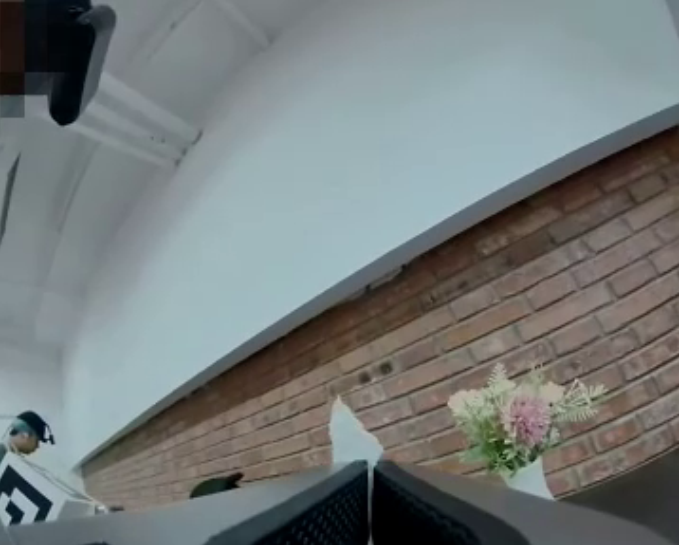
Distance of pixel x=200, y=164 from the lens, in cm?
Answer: Pixel x=200, y=164 sits about 145 cm away.
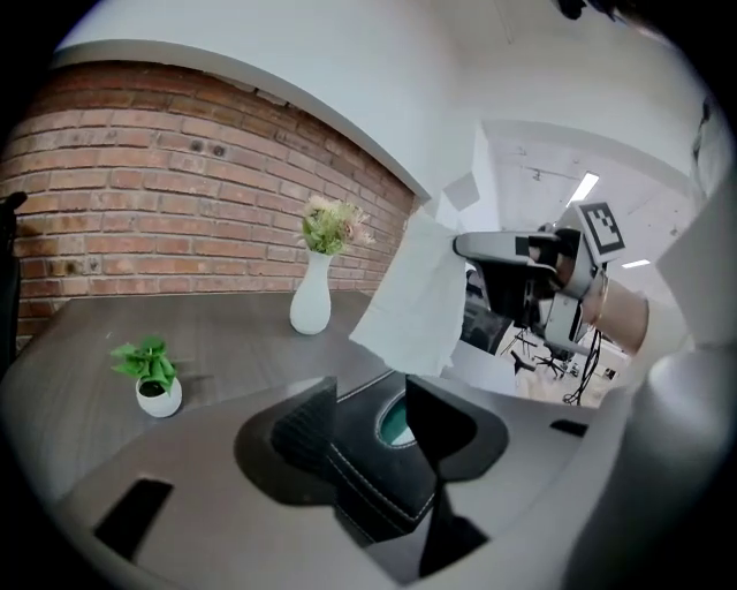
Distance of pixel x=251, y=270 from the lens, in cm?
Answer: Pixel x=251, y=270 sits about 54 cm away.
